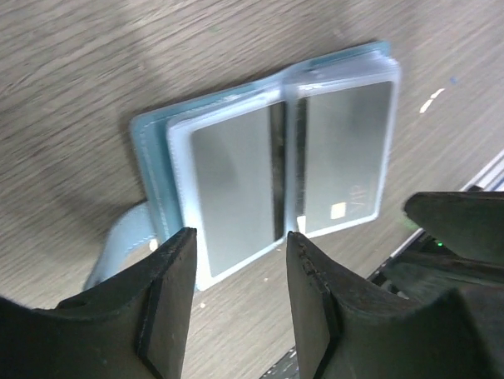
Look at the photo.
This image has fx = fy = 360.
1. What forward advance puts the fingertips level with the card holder @ (262, 155)? Measure in millimetres.
43
2. To grab the card holder @ (262, 155), do I steer left or right?
right
